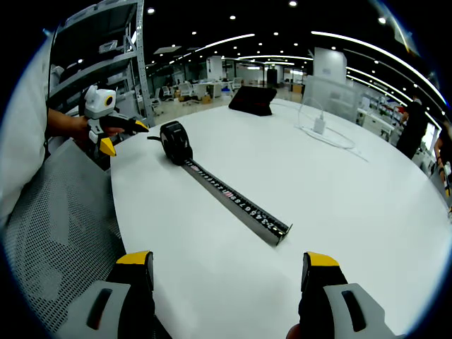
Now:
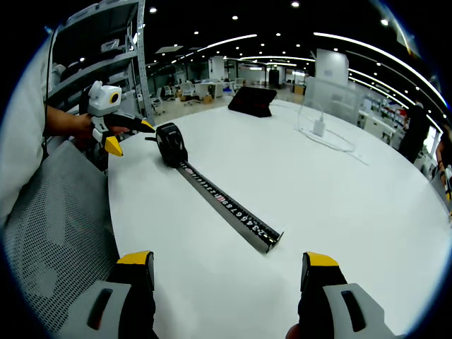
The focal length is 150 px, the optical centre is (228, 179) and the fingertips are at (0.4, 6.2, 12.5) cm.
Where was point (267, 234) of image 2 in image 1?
[276, 227]
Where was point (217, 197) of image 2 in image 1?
[224, 193]
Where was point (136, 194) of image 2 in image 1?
[141, 192]
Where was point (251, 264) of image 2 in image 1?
[252, 263]
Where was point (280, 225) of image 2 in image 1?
[287, 219]
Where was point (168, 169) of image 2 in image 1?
[173, 167]
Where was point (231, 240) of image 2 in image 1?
[234, 238]
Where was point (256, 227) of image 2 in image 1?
[265, 220]
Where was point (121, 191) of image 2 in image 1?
[125, 189]
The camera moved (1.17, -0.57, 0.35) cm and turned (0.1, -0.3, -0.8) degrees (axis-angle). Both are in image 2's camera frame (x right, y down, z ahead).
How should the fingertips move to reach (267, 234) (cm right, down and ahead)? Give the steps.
In image 1: (276, 227)
Lens distortion: small
With the camera's turn undone = (276, 227) rotated by (-0.1, 0.3, 0.8) degrees = (276, 228)
Parallax in x = 276 − 267 = 9 px, too small to triangulate
Depth ≈ 16.0 cm
Right of the camera ≈ 4.5 cm
Down from the camera ≈ 6.3 cm
From the fingertips = (right, down, depth) − fingertips = (4.5, 6.3, 16.0) − (0.4, 6.2, 12.5) = (4.1, 0.1, 3.5) cm
If I closed now, would that point be between the fingertips? no
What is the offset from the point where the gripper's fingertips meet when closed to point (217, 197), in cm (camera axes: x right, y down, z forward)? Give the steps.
In image 1: (224, 193)
Lens distortion: small
With the camera's turn undone = (224, 193) rotated by (-0.1, 0.3, 0.8) degrees = (225, 193)
Parallax in x = 225 − 217 = 8 px, too small to triangulate
Depth ≈ 21.3 cm
Right of the camera = (x − centre x) × depth / focal length = (217 − 228) × 21.3 / 150 = -1.6 cm
Down from the camera = (y − centre y) × depth / focal length = (197 − 179) × 21.3 / 150 = 2.6 cm
From the fingertips = (right, down, depth) − fingertips = (-1.6, 2.6, 21.3) − (0.4, 6.2, 12.5) = (-2.0, -3.6, 8.8) cm
If I closed now, would that point be between the fingertips? no
